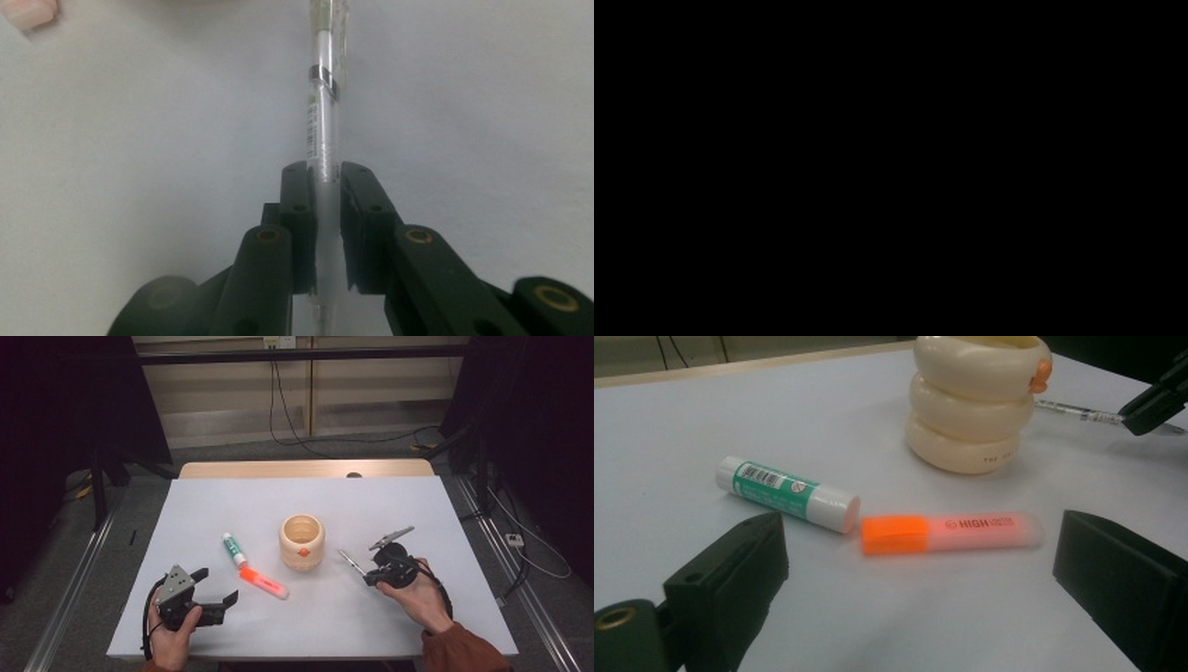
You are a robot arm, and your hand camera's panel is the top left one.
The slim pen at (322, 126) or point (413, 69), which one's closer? The slim pen at (322, 126)
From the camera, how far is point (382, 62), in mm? 145 millimeters
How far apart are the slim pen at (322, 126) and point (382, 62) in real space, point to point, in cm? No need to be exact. 8 centimeters
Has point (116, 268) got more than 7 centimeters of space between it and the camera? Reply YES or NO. YES
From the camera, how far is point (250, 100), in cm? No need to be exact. 15 centimeters
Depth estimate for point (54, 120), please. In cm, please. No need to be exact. 15 centimeters
